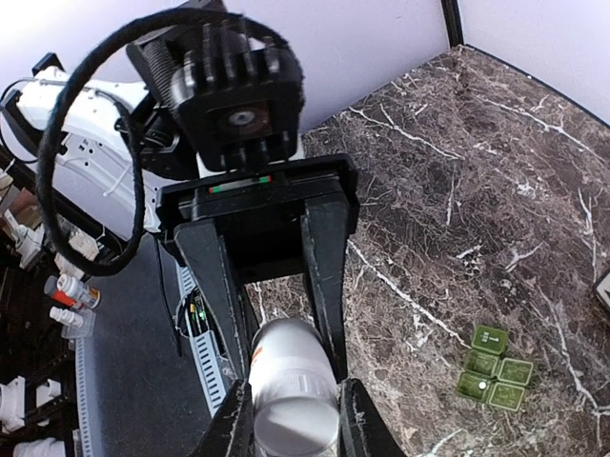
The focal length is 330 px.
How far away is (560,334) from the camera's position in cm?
29.4

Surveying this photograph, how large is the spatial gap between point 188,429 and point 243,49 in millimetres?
530

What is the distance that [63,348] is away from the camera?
64.1 centimetres

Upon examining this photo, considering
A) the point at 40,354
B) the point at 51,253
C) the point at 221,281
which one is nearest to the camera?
the point at 221,281

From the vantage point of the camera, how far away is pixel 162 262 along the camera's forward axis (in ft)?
2.156

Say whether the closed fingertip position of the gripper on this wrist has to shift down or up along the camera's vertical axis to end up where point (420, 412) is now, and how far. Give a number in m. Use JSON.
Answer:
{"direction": "down", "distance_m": 0.166}

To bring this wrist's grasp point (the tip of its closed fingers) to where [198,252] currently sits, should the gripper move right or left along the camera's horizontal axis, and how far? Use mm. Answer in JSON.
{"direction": "left", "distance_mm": 41}

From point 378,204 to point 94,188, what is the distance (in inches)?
23.65

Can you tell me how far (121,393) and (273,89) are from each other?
0.657 metres

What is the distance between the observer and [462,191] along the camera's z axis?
17.95 inches

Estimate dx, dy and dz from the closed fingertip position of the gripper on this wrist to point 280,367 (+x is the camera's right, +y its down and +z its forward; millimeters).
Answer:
(-5, -8, 3)

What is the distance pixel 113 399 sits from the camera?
51.9 cm

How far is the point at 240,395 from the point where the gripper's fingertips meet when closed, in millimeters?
20

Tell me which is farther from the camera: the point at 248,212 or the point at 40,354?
the point at 40,354

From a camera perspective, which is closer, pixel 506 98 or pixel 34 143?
pixel 34 143

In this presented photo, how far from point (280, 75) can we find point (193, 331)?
0.529 meters

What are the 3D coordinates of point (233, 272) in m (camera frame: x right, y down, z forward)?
(-0.028, 0.019, 0.143)

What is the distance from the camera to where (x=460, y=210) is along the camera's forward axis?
0.443 meters

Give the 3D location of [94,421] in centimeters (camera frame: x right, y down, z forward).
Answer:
(-41.7, 39.8, 50.7)

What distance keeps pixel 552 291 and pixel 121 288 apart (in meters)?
0.815

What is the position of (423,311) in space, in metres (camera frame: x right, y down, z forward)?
(0.166, 0.107, 0.394)

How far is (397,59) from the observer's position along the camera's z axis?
68.2 cm

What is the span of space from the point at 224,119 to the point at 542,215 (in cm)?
47.5

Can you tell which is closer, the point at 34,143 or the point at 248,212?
the point at 248,212

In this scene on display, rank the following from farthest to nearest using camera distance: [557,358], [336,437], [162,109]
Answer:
[557,358] → [162,109] → [336,437]

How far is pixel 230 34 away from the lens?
75 millimetres

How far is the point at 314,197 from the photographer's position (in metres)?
0.142
